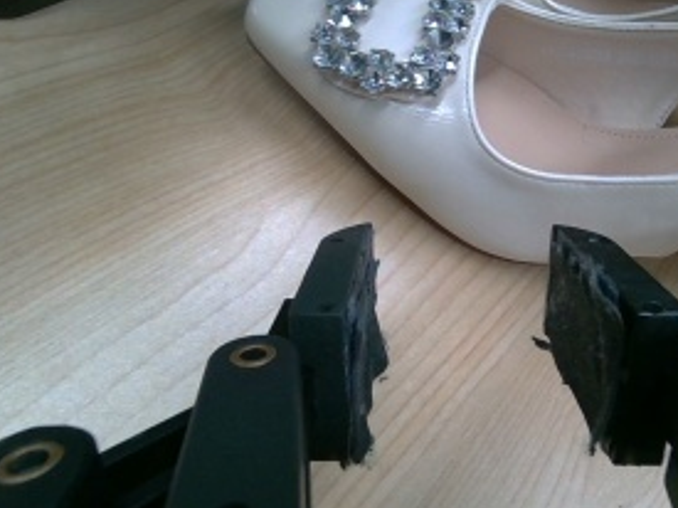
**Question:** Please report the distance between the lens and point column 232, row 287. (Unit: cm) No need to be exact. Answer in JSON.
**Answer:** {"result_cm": 16}

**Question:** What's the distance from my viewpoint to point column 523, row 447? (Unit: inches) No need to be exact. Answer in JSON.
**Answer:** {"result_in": 6}

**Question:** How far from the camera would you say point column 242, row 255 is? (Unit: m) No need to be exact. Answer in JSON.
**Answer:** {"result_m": 0.16}

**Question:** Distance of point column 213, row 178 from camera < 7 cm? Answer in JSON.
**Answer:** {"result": false}

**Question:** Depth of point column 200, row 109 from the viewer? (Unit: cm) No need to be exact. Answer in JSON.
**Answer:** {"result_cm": 18}

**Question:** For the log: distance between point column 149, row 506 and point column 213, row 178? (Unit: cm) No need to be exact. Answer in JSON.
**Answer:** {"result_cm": 12}

